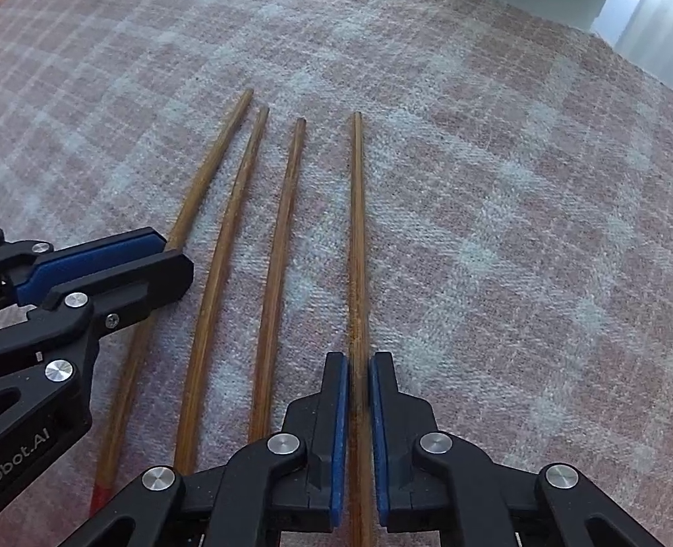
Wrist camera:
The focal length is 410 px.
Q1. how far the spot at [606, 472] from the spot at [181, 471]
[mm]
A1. 148 mm

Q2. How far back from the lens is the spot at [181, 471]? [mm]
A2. 121 mm

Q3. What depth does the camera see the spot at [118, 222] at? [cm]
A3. 15.2 cm

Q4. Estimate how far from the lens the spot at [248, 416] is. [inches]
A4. 5.0 in

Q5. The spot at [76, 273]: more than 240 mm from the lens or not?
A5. no

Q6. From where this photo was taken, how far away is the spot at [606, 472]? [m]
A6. 0.106 m

